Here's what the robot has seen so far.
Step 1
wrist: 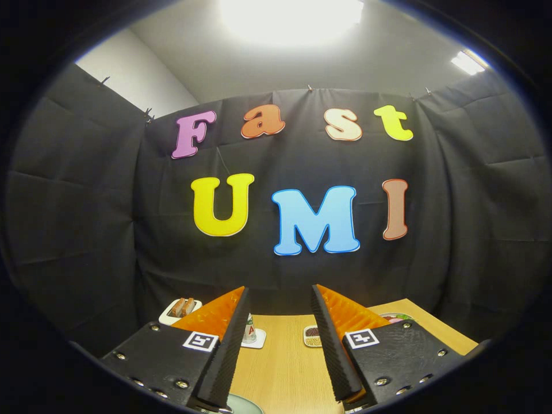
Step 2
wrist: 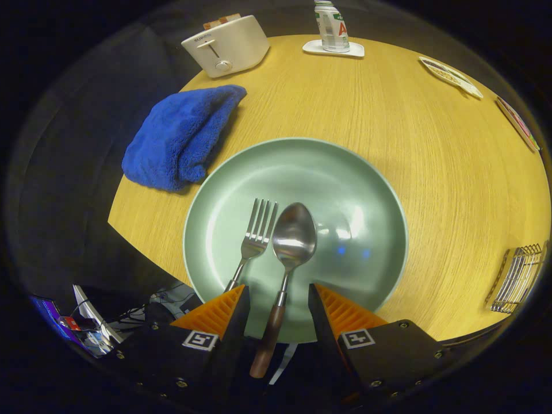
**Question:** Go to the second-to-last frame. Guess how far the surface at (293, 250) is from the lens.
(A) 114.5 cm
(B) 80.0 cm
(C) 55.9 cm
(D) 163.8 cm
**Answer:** B

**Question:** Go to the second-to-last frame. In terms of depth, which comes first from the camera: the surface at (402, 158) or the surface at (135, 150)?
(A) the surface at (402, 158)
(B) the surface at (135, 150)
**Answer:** A

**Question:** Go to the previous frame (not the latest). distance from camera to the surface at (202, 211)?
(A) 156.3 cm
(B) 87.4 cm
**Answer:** B

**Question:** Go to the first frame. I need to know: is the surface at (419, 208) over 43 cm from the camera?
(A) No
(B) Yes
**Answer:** B

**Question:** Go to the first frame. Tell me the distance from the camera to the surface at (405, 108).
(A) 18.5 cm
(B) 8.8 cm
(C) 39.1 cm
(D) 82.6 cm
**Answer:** D

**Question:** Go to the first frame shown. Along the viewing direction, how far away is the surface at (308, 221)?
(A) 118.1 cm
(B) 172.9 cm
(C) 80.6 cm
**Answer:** C

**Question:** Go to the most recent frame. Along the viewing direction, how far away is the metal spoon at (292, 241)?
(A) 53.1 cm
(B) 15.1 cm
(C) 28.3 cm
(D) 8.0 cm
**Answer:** B

